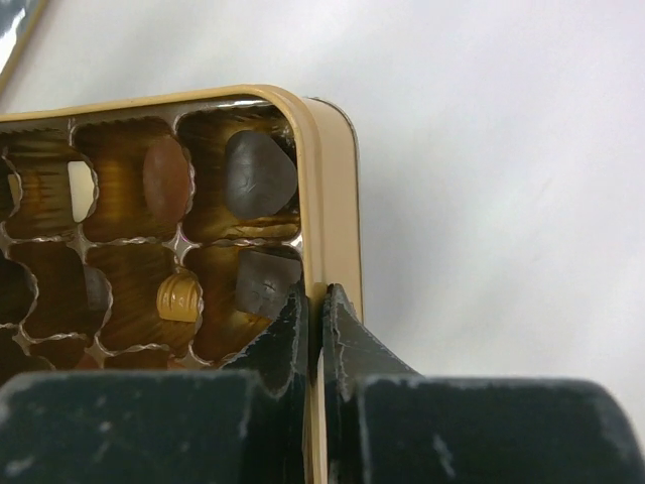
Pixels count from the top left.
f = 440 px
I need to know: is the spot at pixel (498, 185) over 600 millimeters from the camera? nope
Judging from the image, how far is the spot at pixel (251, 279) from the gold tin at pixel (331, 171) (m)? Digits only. 0.064
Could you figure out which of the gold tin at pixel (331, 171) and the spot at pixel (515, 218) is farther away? spot at pixel (515, 218)
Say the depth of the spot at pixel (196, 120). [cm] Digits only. 16.1
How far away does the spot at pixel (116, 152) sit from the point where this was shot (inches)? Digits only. 7.4
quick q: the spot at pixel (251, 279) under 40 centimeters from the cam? yep
